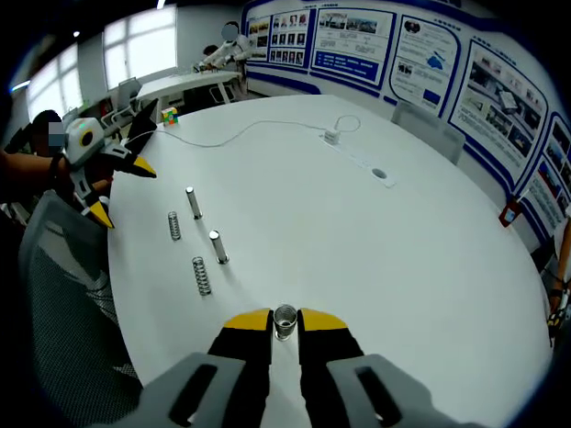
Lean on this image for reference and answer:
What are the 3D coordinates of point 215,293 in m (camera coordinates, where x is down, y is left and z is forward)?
(0.099, 0.088, 0.217)

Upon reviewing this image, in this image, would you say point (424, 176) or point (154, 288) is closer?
point (154, 288)

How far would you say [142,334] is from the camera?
0.519 ft

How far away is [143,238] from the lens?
0.256 m

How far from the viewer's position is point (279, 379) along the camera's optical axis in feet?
0.500

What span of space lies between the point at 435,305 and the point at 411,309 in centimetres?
5.6

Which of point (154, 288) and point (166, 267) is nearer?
point (154, 288)

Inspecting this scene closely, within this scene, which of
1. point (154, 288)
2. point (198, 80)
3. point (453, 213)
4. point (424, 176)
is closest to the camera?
point (154, 288)

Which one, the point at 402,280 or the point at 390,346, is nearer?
the point at 390,346

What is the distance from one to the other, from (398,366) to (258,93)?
4.579 metres

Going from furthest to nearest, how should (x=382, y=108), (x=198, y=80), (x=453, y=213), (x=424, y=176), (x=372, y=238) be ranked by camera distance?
(x=382, y=108), (x=198, y=80), (x=424, y=176), (x=453, y=213), (x=372, y=238)

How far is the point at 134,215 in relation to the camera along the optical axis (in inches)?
11.22

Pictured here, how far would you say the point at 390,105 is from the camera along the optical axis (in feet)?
5.564

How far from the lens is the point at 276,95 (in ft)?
10.540

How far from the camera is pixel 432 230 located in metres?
0.325

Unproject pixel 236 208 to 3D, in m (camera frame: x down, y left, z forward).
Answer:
(-0.009, 0.082, 0.316)

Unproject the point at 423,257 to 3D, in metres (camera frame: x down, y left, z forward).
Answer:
(0.077, -0.248, 0.276)

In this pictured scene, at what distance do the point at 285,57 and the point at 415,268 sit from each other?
354.7cm

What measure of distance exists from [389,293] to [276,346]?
17.1 cm

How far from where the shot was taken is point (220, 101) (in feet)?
6.764

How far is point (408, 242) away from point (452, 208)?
266mm

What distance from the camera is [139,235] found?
10.14 inches

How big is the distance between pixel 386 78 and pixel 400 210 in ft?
6.902
